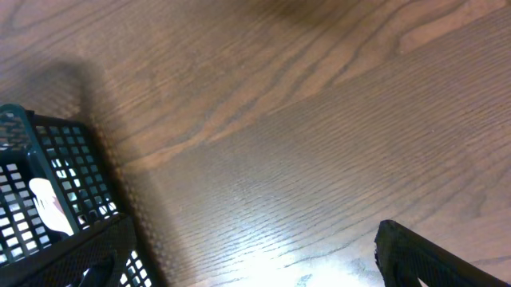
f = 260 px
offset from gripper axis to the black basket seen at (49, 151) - 20.0 cm to the left; 4.1 cm down
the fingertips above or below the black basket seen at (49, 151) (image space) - below
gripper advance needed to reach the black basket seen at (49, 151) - 15.1 cm
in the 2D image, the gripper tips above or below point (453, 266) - above
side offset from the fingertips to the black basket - 20.0 cm to the left
